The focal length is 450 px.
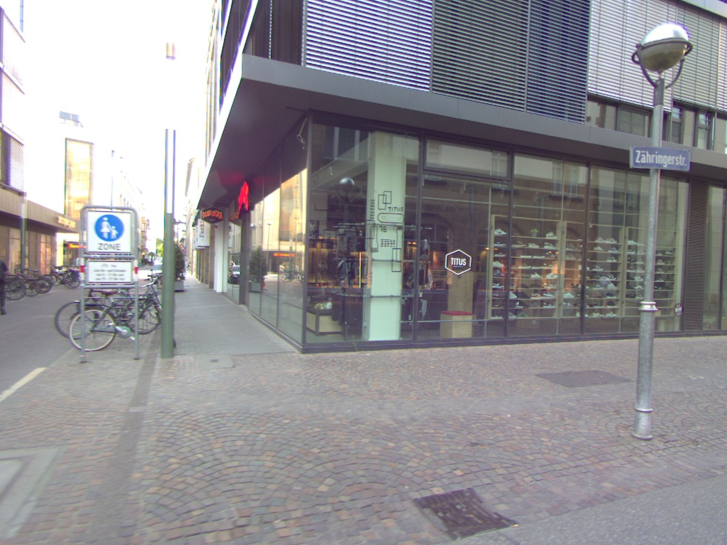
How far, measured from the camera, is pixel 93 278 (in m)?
6.56

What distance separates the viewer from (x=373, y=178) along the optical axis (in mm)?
8256

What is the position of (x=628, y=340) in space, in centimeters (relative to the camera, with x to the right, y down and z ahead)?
(555, 137, 945)

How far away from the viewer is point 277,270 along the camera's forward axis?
30.2 ft

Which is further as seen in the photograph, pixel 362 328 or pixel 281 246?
pixel 281 246

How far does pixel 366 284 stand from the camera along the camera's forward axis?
331 inches

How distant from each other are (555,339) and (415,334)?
313cm

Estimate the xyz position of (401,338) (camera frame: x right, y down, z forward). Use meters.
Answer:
(0.68, 1.13, 8.11)

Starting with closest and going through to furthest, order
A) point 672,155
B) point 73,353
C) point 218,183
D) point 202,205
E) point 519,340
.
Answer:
point 672,155 < point 73,353 < point 519,340 < point 218,183 < point 202,205

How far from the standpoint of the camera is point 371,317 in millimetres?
8357

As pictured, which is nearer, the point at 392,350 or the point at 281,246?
the point at 392,350

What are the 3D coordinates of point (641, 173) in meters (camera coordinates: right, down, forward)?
(2.59, -0.89, 4.23)

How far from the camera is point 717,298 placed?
11.6 metres

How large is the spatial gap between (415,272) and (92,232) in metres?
5.44

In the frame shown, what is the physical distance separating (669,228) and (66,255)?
503 inches

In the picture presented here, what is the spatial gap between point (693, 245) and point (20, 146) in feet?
116

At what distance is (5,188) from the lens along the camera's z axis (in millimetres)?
27193

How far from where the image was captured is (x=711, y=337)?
34.4ft

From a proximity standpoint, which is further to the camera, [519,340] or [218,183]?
[218,183]

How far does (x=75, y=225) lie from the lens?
6.36 metres

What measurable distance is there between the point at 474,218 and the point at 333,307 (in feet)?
34.6

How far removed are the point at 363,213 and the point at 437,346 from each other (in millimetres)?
2655

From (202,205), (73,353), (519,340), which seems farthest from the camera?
(202,205)
